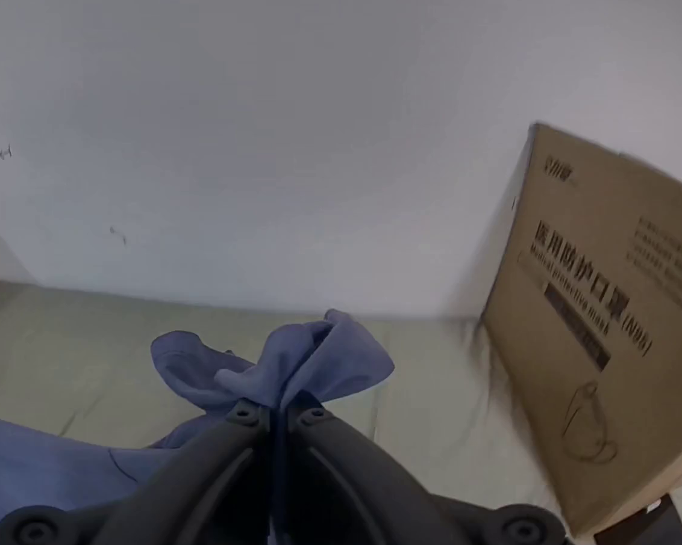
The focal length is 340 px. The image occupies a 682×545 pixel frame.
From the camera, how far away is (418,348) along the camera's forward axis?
0.74m

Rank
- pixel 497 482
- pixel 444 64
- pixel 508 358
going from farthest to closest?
pixel 508 358 → pixel 444 64 → pixel 497 482

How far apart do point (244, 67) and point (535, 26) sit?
59.5cm

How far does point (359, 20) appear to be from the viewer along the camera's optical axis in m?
0.50

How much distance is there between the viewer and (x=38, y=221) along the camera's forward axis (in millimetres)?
629

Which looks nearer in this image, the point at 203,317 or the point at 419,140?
the point at 419,140

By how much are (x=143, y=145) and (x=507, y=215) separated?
31.65 inches

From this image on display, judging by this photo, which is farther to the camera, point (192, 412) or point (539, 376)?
point (539, 376)

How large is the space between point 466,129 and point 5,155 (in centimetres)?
108.4

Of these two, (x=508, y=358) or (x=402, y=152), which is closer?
(x=402, y=152)

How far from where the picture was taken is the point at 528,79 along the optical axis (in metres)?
0.57

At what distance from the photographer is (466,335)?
79.4 centimetres

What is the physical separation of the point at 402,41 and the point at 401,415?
66.9cm

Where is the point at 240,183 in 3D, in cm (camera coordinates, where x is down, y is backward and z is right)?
(-17.9, -64.4, -19.7)

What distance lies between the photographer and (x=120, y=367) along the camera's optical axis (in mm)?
551

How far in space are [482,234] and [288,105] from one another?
50.1cm

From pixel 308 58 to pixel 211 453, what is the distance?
629mm

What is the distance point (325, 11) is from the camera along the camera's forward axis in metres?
0.49

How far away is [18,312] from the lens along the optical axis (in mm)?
594

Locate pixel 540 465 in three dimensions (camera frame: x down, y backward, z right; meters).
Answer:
(0.341, -0.494, 0.371)

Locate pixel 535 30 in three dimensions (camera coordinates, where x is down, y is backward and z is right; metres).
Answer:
(-0.471, -0.515, 0.424)

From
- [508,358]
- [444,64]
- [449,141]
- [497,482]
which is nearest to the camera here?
[497,482]

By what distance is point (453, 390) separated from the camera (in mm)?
640
